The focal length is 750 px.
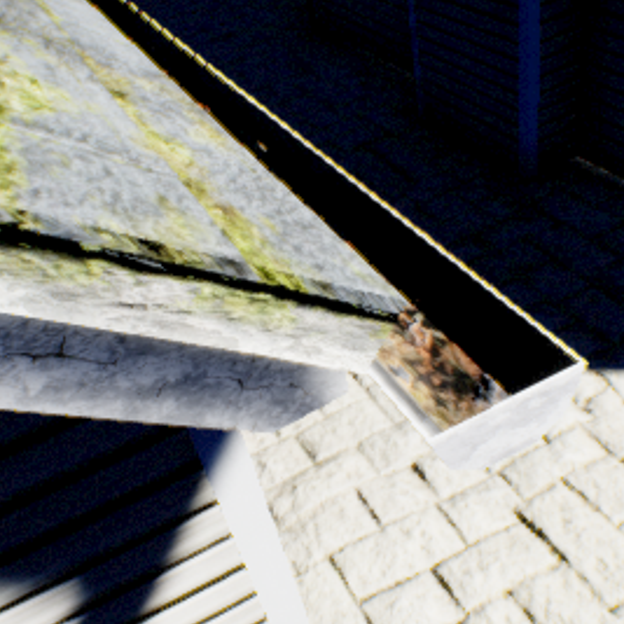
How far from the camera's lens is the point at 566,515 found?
4.75m

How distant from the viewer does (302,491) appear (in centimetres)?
522

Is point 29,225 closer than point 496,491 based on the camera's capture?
Yes

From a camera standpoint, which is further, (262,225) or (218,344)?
(262,225)

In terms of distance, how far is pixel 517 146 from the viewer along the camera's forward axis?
772cm

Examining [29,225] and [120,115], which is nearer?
[29,225]

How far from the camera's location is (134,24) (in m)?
3.10

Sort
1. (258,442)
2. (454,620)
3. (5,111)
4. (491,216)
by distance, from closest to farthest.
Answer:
(5,111), (454,620), (258,442), (491,216)

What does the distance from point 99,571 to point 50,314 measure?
1393mm

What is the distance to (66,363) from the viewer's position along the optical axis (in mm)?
1056

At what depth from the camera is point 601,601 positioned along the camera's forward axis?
429 centimetres

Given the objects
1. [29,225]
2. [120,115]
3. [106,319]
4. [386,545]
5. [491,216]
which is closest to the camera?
[29,225]

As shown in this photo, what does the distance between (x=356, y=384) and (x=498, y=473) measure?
1350 millimetres

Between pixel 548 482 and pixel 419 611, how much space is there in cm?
123

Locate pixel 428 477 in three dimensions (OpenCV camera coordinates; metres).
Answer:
(0.78, 1.14, 5.13)

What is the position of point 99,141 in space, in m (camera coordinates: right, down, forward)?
(-0.35, -0.28, 1.21)

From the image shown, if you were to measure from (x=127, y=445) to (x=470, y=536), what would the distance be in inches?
134

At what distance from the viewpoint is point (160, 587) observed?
7.26 ft

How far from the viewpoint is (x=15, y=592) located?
196 centimetres

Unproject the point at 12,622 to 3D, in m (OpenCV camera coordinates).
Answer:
(-0.83, 0.86, 2.02)

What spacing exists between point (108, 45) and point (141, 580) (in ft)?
5.16

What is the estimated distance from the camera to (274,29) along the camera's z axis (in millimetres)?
12722

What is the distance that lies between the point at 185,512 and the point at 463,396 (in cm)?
110
